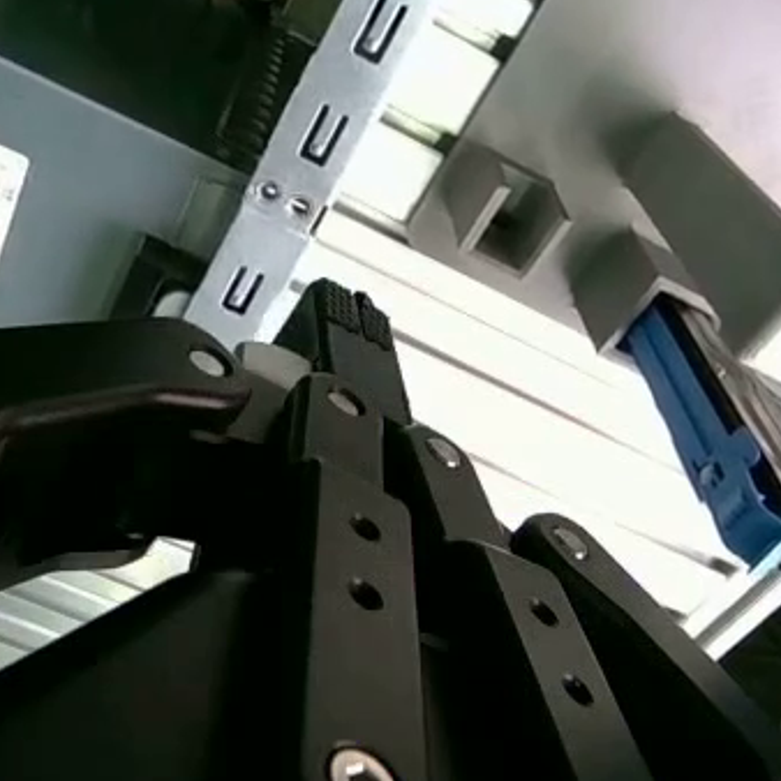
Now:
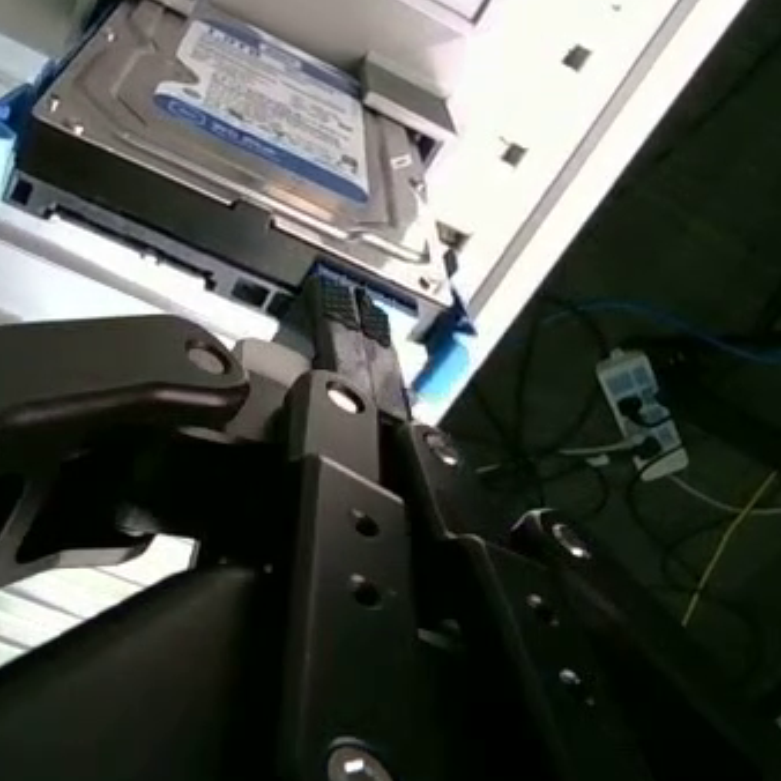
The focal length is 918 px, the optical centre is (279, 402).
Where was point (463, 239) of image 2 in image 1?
out of view
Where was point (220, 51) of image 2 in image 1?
hidden
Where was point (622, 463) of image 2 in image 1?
hidden
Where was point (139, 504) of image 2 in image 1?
on the gripper
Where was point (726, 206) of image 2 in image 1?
out of view
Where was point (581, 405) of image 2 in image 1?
hidden
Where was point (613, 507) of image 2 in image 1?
hidden
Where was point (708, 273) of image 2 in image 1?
out of view
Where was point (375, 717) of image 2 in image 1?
on the gripper
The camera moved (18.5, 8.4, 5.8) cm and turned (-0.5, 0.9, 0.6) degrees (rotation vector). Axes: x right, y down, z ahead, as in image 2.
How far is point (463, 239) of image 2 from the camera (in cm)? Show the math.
Match in image 1: out of view, so can't triangulate
Depth by eye ≈ 36.6 cm
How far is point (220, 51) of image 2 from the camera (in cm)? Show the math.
Match in image 1: hidden, so can't triangulate
Depth by eye ≈ 26.9 cm
